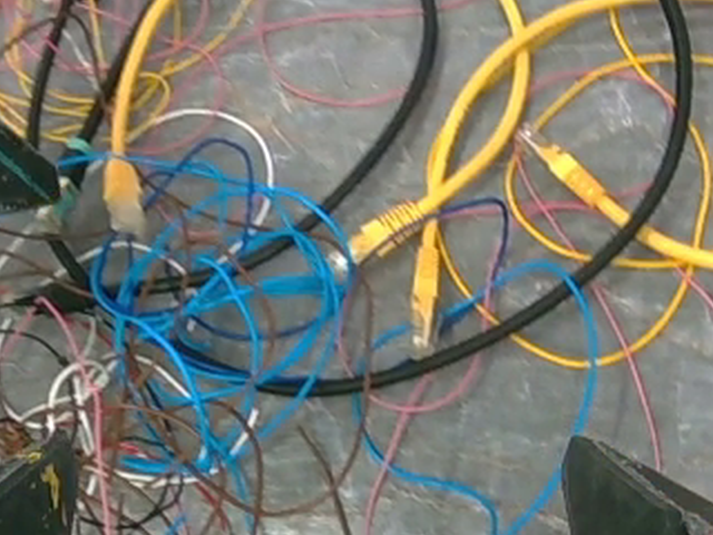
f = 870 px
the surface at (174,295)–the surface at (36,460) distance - 0.228m.
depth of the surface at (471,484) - 0.305m.
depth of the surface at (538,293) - 0.331m.
